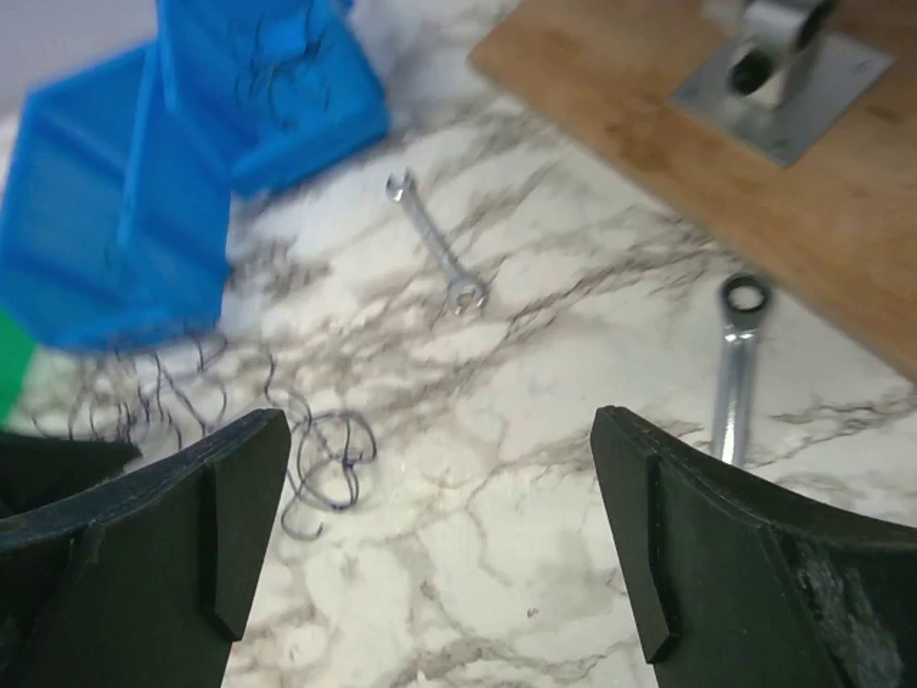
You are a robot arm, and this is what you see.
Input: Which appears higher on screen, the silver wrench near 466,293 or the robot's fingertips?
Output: The silver wrench near 466,293 is higher in the image.
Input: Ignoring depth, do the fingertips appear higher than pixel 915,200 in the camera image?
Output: No.
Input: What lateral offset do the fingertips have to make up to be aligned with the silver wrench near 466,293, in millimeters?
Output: About 11 mm right, I think.
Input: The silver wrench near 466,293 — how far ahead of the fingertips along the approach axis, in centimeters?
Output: Estimated 22.4 cm.
